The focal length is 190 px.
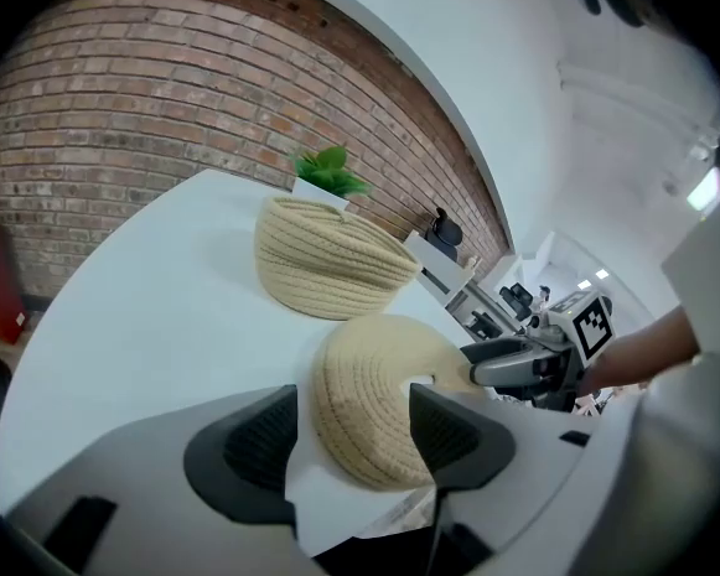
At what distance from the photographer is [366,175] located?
76.9cm

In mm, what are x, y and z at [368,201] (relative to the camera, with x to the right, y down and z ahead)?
(44, -421, 862)

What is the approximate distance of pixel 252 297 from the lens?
0.166 metres

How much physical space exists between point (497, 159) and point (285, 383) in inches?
57.50

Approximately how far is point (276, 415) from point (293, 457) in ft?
0.156

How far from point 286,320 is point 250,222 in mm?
234

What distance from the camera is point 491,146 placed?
79.5 centimetres

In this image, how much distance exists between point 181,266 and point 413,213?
111.7 centimetres

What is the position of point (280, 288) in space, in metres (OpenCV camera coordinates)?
(-0.075, 0.000, 0.168)

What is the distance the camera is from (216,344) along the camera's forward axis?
111 mm

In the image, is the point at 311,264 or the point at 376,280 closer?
the point at 311,264

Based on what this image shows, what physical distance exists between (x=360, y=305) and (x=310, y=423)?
0.126 metres

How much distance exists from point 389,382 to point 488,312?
142.4cm

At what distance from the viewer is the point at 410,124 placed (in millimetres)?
686

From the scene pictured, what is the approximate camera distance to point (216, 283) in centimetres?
15.3

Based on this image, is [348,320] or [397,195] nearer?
[348,320]

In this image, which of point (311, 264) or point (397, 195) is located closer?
point (311, 264)

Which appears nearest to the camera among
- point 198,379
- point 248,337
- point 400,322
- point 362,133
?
point 198,379

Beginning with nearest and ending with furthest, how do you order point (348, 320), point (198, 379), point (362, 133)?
point (198, 379)
point (348, 320)
point (362, 133)

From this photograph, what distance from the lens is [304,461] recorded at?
0.082 metres

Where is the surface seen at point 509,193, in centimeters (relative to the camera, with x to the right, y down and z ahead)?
(118.3, -74.5, 117.3)

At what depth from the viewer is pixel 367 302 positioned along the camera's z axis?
0.209 m

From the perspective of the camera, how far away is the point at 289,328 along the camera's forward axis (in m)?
0.161
